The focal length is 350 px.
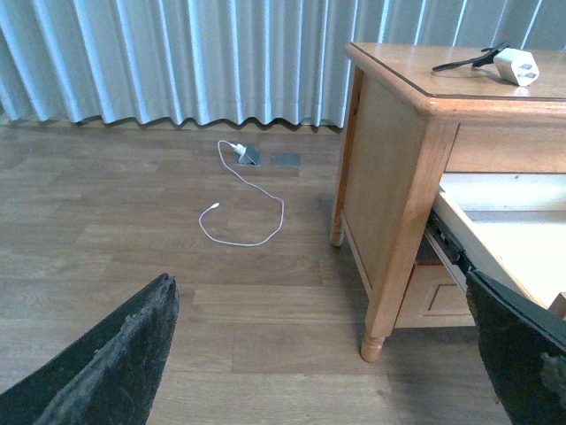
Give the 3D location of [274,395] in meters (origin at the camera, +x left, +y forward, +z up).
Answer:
(0.015, 0.637, -0.323)

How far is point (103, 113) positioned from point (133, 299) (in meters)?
1.943

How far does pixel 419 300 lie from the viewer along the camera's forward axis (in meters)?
0.585

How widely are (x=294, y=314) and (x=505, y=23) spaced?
157.1 cm

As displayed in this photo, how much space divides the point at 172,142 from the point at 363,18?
1032mm

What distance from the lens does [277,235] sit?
105.1cm

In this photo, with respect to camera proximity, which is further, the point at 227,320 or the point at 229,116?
the point at 229,116

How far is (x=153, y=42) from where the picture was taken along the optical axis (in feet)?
5.192

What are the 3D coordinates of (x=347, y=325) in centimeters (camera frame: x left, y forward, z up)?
(-14.1, 77.3, -23.7)

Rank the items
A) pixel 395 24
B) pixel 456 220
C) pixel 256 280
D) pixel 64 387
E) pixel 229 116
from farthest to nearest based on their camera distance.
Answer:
1. pixel 229 116
2. pixel 395 24
3. pixel 256 280
4. pixel 456 220
5. pixel 64 387

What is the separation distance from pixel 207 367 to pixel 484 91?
0.641 meters

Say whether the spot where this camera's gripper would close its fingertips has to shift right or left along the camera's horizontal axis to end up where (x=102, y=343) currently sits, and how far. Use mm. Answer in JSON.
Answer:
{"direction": "left", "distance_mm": 46}

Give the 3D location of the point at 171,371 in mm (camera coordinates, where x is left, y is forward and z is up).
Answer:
(214, 673, -296)

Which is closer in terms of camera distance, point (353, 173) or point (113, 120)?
point (353, 173)

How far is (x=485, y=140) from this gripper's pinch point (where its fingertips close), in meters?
0.408

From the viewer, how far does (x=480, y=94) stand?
1.288 ft

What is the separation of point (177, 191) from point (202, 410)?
2.695 feet

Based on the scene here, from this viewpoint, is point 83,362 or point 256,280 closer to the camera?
point 83,362

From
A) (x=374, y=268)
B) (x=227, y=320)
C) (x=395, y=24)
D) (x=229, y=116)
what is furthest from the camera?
(x=229, y=116)

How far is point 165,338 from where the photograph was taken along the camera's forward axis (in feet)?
0.296

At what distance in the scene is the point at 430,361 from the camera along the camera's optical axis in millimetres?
698

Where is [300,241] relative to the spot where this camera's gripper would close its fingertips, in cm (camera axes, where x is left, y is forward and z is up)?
(-4.1, 93.0, -5.1)

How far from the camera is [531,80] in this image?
431 mm

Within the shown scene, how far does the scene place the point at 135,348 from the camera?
75 mm

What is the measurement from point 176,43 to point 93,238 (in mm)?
1018

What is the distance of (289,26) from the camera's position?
62.07 inches

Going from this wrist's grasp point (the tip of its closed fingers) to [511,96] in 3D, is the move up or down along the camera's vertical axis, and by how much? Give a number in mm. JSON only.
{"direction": "up", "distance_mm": 154}
